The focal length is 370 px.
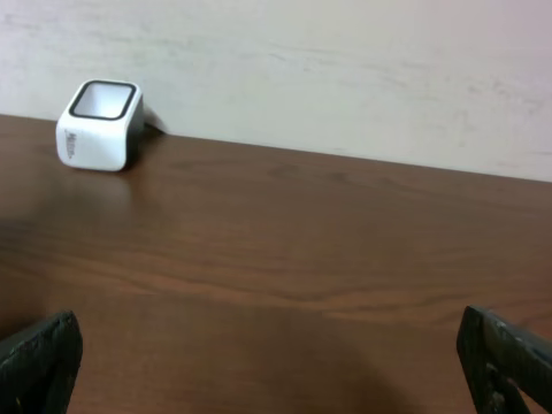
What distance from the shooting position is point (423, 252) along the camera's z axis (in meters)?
0.415

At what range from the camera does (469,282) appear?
15.05 inches

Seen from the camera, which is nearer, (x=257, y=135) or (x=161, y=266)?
(x=161, y=266)

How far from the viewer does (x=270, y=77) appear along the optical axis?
0.546 meters

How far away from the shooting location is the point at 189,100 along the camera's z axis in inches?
22.34

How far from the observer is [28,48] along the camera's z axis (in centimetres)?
53.3

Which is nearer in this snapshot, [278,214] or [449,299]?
[449,299]

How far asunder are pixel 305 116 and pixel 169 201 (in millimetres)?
257

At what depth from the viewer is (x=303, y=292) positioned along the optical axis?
337mm

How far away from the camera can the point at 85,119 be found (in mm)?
449

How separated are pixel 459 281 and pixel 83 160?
455 millimetres

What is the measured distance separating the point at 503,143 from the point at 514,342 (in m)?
0.609

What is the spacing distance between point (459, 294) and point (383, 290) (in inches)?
2.98

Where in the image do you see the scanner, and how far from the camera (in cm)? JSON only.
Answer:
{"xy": [99, 124], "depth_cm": 44.5}

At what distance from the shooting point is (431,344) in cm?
30.7

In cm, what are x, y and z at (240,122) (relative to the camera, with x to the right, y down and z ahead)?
(-5.5, -13.2, 58.3)

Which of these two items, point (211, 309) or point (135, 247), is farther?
point (135, 247)

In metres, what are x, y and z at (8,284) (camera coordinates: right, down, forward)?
(-0.221, 0.064, 0.299)
